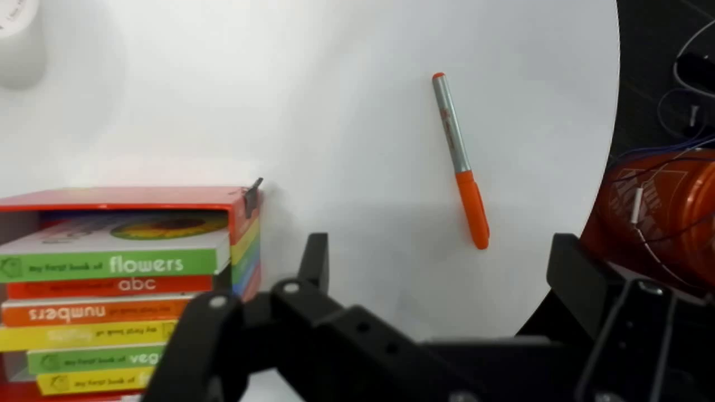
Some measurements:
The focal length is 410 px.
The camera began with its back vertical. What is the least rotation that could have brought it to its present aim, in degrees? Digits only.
81
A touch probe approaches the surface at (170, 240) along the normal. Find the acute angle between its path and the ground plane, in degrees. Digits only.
3
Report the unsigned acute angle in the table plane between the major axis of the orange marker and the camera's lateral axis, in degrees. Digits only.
72
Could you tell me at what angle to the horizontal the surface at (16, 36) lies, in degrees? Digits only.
2
